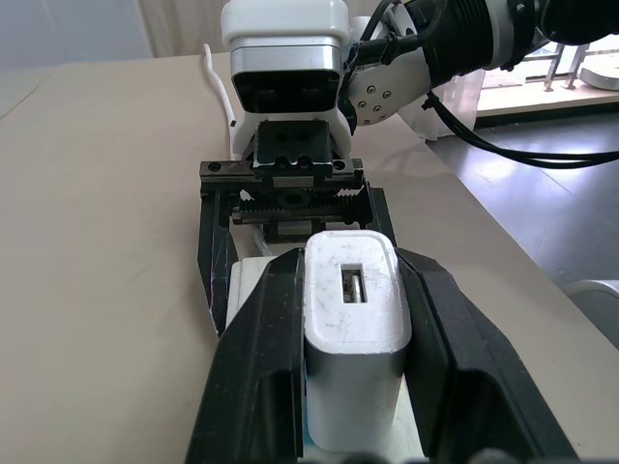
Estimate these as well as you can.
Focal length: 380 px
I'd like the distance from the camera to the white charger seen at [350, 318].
About 8 centimeters.
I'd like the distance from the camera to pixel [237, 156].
About 21 centimeters.
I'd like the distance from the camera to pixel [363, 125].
About 28 centimeters.
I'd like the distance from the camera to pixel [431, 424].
About 7 centimeters.
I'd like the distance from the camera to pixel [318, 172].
About 17 centimeters.
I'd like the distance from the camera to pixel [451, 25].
About 23 centimeters.
